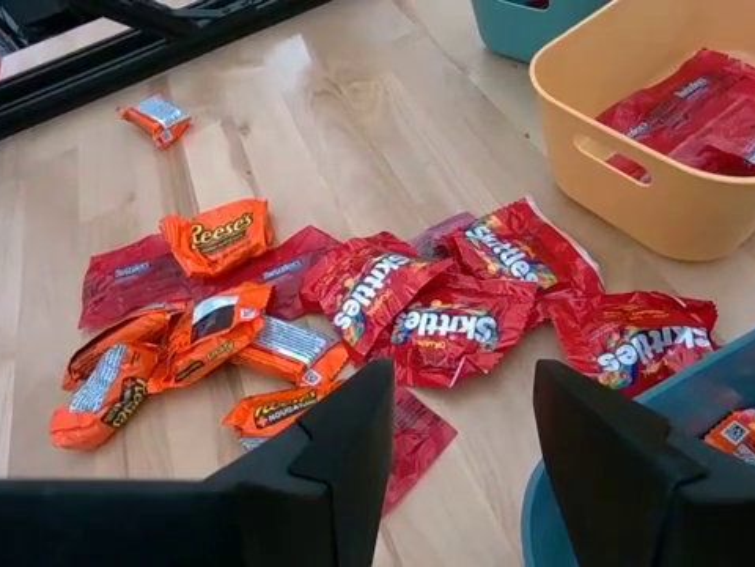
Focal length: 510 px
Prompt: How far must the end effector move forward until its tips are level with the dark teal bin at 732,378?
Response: Roughly 69mm.

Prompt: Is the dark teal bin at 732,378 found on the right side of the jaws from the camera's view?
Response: Yes.

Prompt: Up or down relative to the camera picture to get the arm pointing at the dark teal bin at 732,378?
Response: Down.

